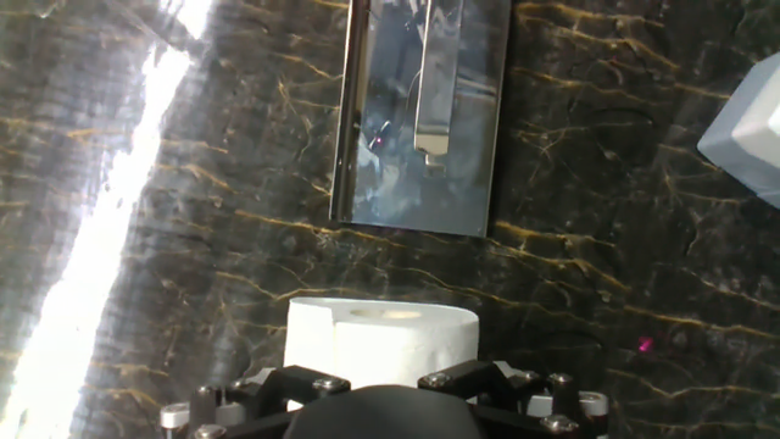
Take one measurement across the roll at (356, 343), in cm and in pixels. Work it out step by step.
Real size ≈ 9.7 cm
Edge pixels: (285, 339), (476, 350)
Apparent size = √((476 - 285)² + (350 - 339)²) = 191 px
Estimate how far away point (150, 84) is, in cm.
35.8
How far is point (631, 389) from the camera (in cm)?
34.7
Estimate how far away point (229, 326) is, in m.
0.35
